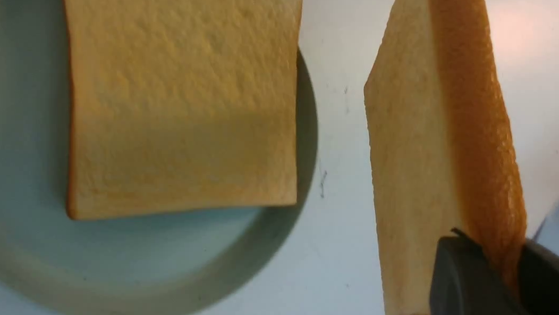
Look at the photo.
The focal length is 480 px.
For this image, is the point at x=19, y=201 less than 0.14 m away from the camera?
No
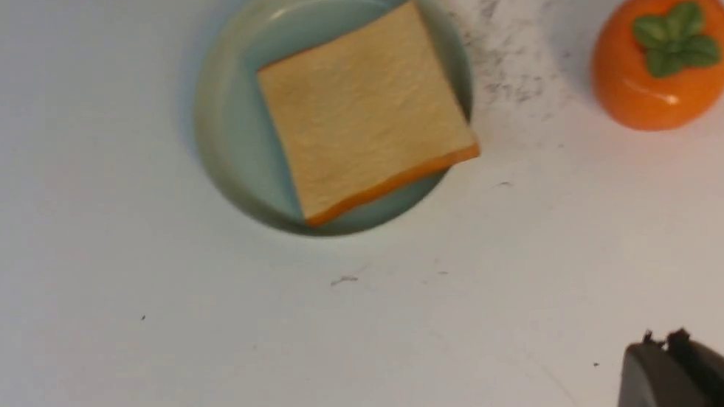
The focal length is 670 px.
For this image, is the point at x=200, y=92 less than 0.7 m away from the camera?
Yes
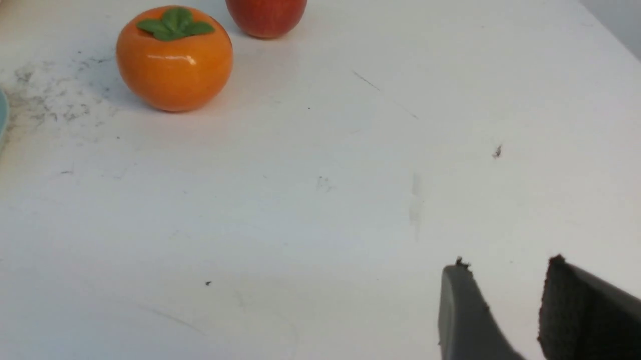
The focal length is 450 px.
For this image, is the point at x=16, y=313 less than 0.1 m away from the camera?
No
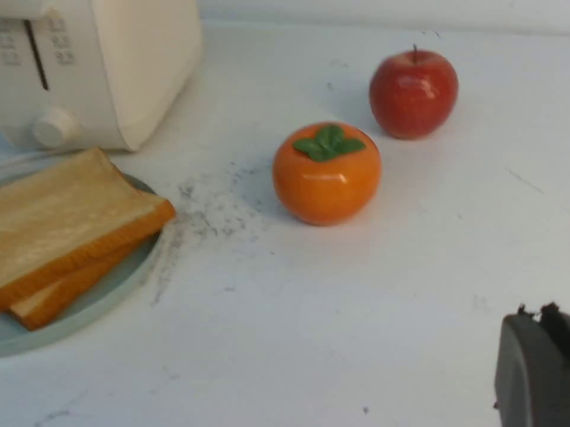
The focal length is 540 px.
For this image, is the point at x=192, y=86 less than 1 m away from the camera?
Yes
